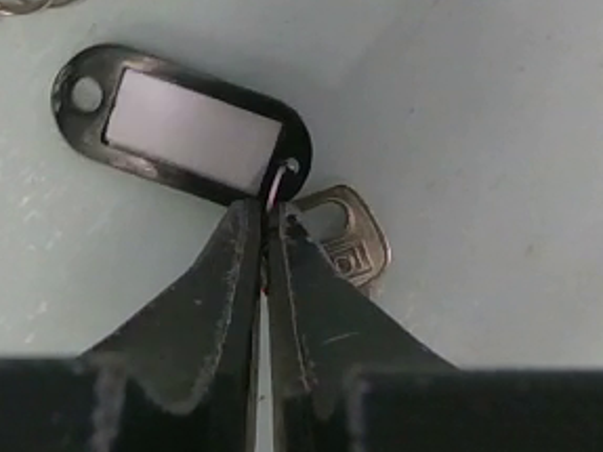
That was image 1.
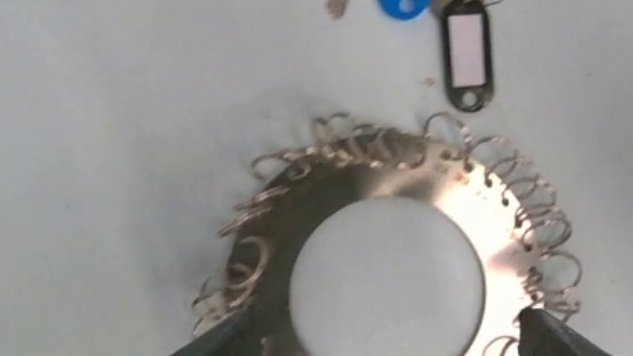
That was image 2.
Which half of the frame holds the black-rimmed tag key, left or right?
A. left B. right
B

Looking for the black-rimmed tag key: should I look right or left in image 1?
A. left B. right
A

